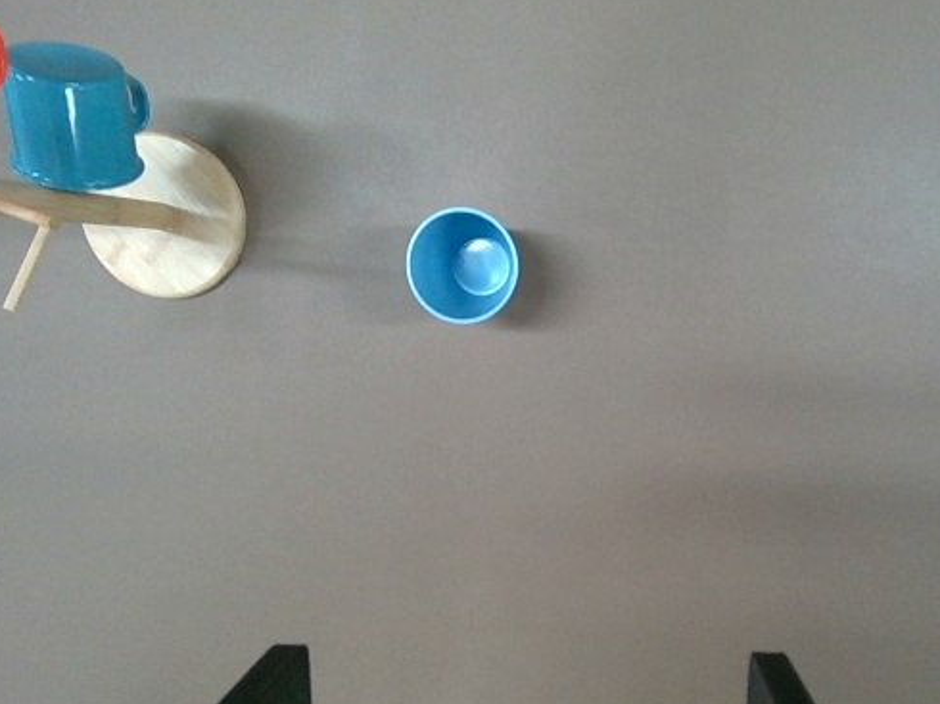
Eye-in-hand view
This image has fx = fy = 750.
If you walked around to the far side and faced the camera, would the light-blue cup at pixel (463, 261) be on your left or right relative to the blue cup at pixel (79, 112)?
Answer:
Left.
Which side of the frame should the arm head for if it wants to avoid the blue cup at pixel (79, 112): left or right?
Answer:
Right.
